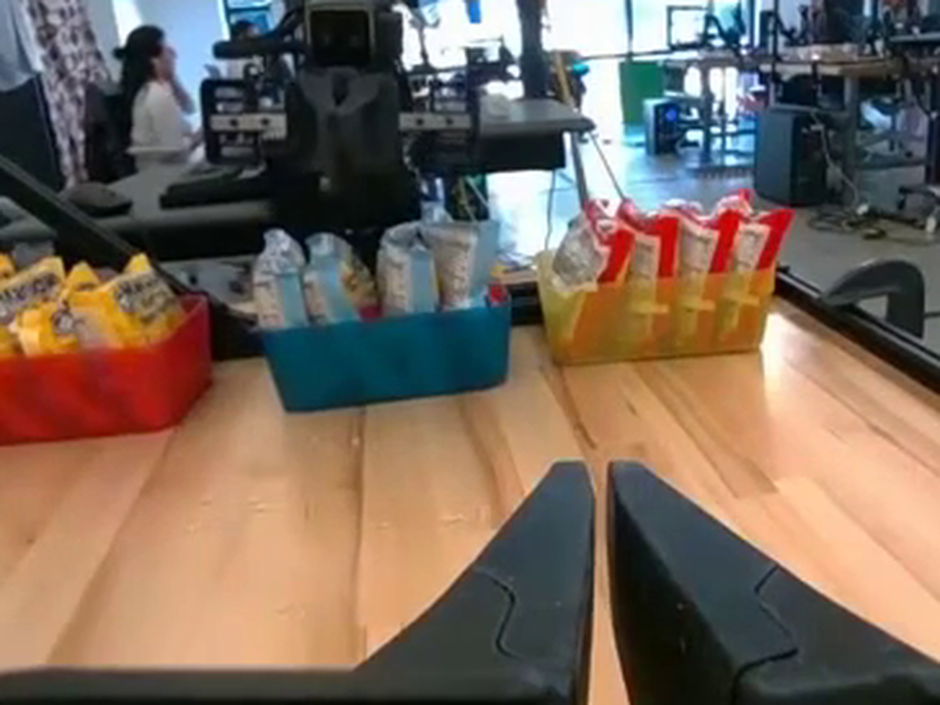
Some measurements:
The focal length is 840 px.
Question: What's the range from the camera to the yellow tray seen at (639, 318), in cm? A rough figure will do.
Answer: 65 cm

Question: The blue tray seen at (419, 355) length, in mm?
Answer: 170 mm

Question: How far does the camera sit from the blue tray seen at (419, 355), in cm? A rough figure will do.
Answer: 61 cm

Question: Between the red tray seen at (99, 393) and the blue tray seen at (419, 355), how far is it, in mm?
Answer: 224 mm

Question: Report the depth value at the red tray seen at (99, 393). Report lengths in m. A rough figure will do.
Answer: 0.58 m

